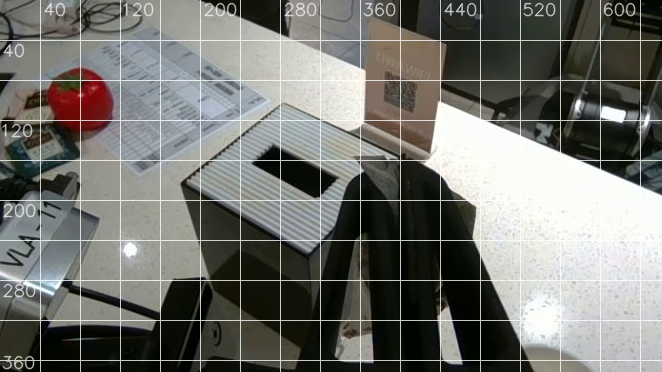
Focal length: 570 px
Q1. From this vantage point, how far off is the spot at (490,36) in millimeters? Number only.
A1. 1906

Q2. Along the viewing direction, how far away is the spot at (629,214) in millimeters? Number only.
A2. 644

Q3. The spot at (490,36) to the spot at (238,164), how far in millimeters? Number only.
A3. 1614

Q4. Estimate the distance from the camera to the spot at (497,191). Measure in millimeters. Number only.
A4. 680

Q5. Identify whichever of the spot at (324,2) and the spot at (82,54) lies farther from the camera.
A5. spot at (324,2)

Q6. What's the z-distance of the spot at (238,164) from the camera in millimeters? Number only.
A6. 496

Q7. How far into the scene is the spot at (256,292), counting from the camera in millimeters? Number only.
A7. 515

